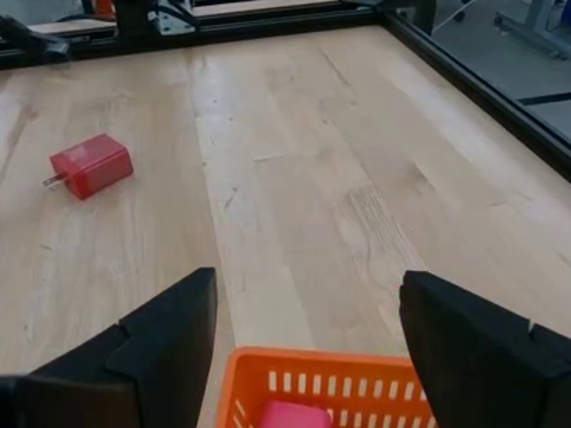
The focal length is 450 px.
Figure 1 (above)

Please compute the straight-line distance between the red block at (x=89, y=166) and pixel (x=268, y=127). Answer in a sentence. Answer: The red block at (x=89, y=166) and pixel (x=268, y=127) sit about 18.2 cm from each other.
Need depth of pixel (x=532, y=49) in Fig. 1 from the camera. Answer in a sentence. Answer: Measured from the camera, pixel (x=532, y=49) in Fig. 1 is 273.2 cm away.
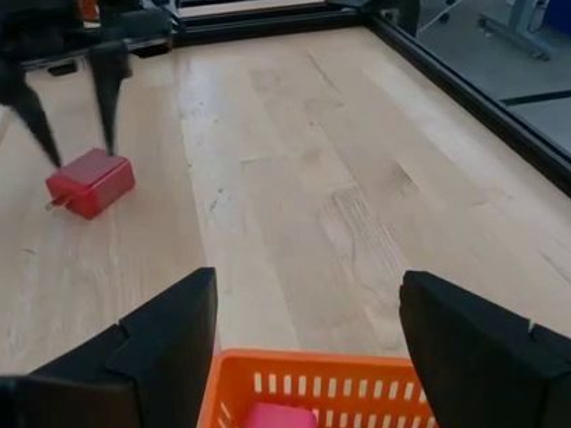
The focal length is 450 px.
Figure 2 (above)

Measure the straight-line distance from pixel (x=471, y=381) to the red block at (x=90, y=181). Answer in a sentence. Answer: The Euclidean distance from pixel (x=471, y=381) to the red block at (x=90, y=181) measures 33.7 cm.
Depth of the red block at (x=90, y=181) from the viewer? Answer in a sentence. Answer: The distance between the camera and the red block at (x=90, y=181) comes out to 35.1 cm.
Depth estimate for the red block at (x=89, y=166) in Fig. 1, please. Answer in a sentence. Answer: The red block at (x=89, y=166) in Fig. 1 sits 37.5 cm from the camera.
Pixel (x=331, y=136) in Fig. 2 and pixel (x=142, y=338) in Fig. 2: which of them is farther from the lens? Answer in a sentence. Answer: Checking pixel (x=331, y=136) in Fig. 2 against pixel (x=142, y=338) in Fig. 2, the farther from the camera turns out to be pixel (x=331, y=136) in Fig. 2.
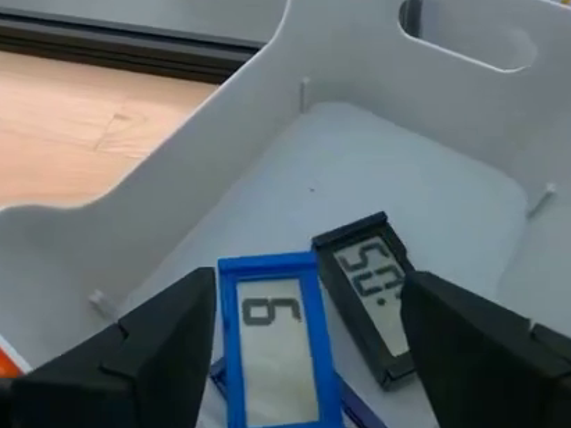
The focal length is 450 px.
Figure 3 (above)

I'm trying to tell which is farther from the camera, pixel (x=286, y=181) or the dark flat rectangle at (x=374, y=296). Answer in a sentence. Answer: Of the two, pixel (x=286, y=181) and the dark flat rectangle at (x=374, y=296), the farther is pixel (x=286, y=181).
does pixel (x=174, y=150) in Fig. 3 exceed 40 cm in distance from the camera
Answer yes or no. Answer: no
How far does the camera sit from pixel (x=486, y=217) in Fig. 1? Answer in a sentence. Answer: The depth of pixel (x=486, y=217) in Fig. 1 is 35.8 cm.
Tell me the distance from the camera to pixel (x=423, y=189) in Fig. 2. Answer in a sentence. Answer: The distance between the lens and pixel (x=423, y=189) in Fig. 2 is 38.7 cm.
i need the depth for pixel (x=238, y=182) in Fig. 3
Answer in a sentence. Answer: The depth at pixel (x=238, y=182) in Fig. 3 is 21.3 cm.
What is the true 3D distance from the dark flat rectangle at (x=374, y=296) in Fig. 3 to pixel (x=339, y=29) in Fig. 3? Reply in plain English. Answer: Straight-line distance, the dark flat rectangle at (x=374, y=296) in Fig. 3 to pixel (x=339, y=29) in Fig. 3: 12.5 cm.
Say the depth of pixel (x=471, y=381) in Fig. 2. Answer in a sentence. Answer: Pixel (x=471, y=381) in Fig. 2 has a depth from the camera of 7.7 cm.
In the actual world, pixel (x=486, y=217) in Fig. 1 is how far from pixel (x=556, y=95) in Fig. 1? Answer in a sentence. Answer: In the real scene, pixel (x=486, y=217) in Fig. 1 and pixel (x=556, y=95) in Fig. 1 are separated by 236.2 cm, point to point.
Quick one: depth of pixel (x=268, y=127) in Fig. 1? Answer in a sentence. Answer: The range from the camera to pixel (x=268, y=127) in Fig. 1 is 46.6 cm.
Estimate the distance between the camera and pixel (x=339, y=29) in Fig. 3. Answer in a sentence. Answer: The distance from the camera to pixel (x=339, y=29) in Fig. 3 is 21.2 cm.
